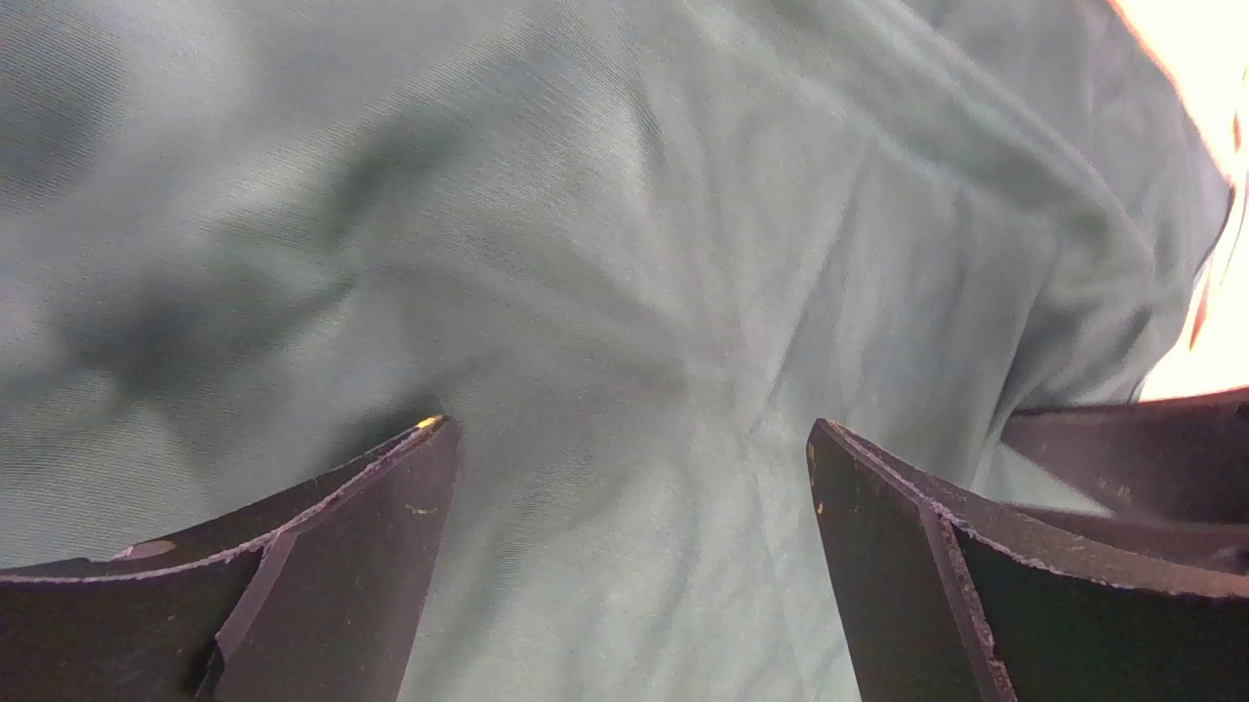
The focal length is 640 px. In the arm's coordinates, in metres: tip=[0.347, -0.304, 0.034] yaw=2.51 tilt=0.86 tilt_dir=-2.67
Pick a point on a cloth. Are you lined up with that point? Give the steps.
Cloth: pixel (639, 230)
Going straight down, the gripper lands at: (589, 416)
Gap right in the picture: about 0.013 m
Gap up in the picture: about 0.049 m
Picture right, in the arm's axes = (cos(yaw), sin(yaw)) = (cos(2.51), sin(2.51)) = (-0.807, 0.590)
Picture up, in the arm's axes = (-sin(yaw), cos(yaw)) = (-0.590, -0.807)
Move = gap right * picture right + gap up * picture up = 0.013 * (-0.807, 0.590) + 0.049 * (-0.590, -0.807) = (-0.039, -0.032) m
New position = tip + move = (0.347, -0.304) + (-0.039, -0.032) = (0.308, -0.336) m
Distance to move = sqrt((-0.039)^2 + (-0.032)^2) = 0.050 m
Lined up (within 0.02 m)? 0.050 >= 0.02, so no
